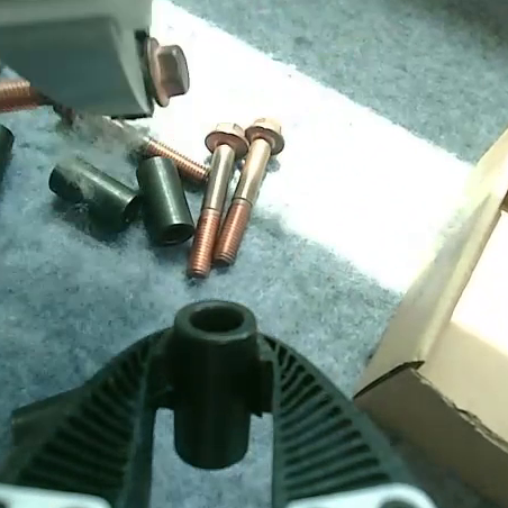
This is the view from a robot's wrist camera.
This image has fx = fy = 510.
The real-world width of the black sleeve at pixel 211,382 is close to 2.0 cm.
